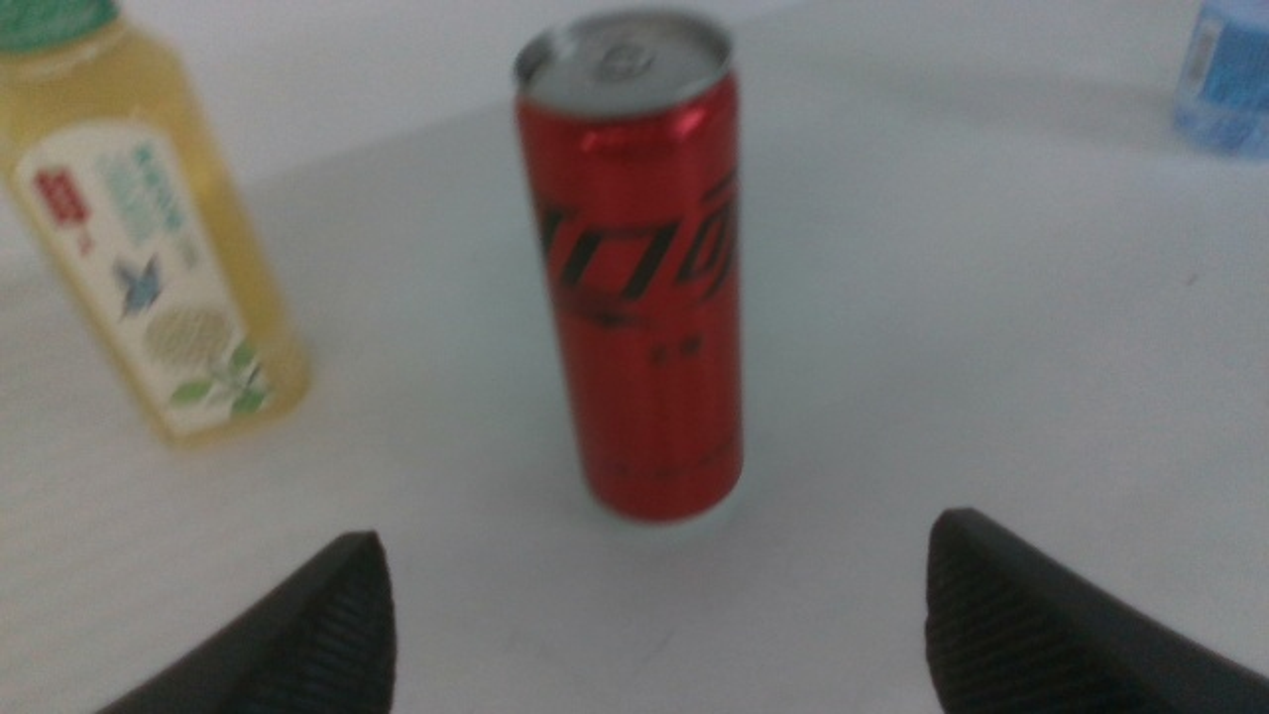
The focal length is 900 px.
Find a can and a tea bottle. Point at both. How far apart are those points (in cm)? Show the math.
Can: at (639, 268), depth ≈ 22.1 cm
Tea bottle: at (147, 237), depth ≈ 28.3 cm
Difference in the image plane ≈ 15.5 cm
Depth difference = 28.3 − 22.1 = 6.2 cm
Total distance = √(difference in the image plane² + depth difference²) = √(15.5² + 6.2²) = 16.7 cm
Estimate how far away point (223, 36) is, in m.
0.459
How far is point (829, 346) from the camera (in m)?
0.353
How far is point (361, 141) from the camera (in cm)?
52.5
